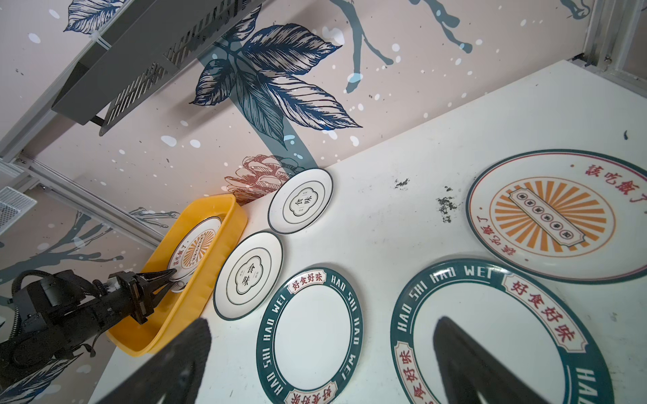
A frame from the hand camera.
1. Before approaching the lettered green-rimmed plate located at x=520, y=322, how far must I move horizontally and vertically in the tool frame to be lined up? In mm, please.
211 millimeters to the right and 129 millimeters down
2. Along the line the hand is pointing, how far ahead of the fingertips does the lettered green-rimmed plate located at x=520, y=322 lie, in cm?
approx. 9 centimeters
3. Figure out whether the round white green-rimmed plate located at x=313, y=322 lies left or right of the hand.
left
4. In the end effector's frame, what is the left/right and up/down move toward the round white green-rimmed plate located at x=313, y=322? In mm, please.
11 millimeters to the left and 233 millimeters down
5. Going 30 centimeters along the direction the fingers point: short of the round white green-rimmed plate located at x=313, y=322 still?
no
